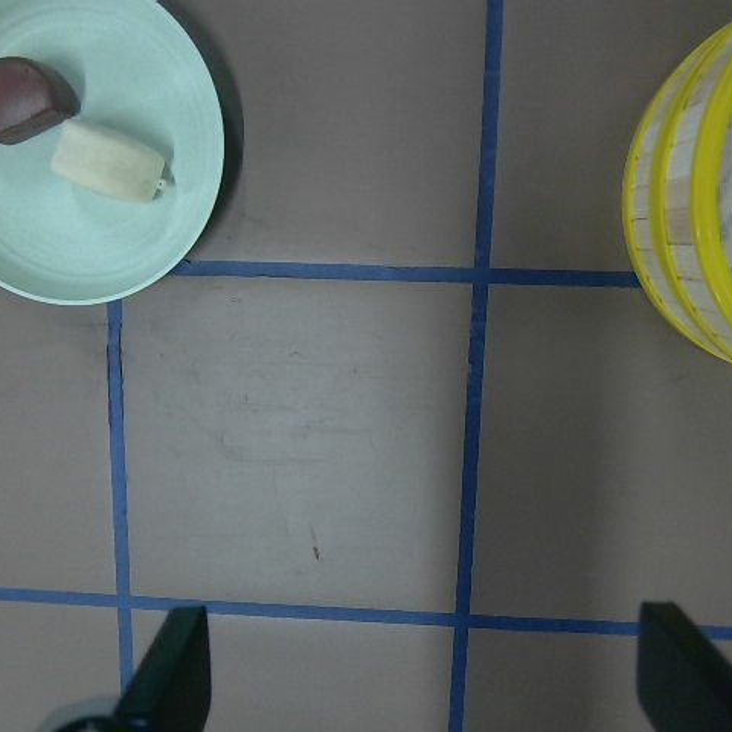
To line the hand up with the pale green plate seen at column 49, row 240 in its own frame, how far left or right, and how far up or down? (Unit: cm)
left: 21.9 cm / up: 10.9 cm
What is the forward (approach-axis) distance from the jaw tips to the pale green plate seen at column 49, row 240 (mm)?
316 mm
